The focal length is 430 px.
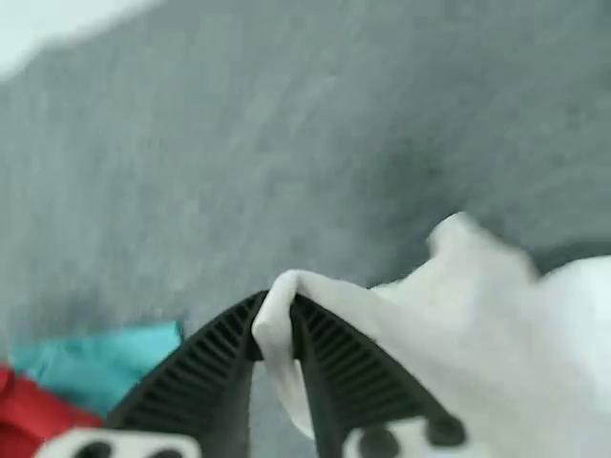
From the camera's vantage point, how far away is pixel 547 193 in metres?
0.280

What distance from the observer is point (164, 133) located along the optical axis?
0.351 m

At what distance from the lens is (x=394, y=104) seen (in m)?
0.317

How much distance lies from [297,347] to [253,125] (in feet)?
0.816

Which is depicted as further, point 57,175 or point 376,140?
point 57,175

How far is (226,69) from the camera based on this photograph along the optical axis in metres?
0.354

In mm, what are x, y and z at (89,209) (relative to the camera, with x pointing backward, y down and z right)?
(-347, -16, -172)

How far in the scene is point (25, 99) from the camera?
15.24 inches

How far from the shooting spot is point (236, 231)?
1.042 feet

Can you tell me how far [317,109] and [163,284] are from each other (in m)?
0.175

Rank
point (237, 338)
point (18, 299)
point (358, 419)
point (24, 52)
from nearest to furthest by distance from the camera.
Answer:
point (358, 419) < point (237, 338) < point (18, 299) < point (24, 52)

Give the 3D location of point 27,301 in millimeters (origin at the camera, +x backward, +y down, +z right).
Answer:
(-338, 56, -216)

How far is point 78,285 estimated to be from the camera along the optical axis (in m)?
0.331

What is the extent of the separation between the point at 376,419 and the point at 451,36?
12.37 inches

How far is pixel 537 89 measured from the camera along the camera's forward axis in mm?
298

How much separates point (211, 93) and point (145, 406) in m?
0.307

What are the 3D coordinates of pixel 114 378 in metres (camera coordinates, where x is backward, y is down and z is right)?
(-0.281, 0.096, -0.123)

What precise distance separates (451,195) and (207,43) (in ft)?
0.770

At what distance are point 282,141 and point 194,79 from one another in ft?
0.321

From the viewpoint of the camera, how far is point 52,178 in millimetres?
361

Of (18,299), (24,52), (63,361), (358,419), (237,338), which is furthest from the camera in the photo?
(24,52)

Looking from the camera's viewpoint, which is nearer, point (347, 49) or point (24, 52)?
point (347, 49)
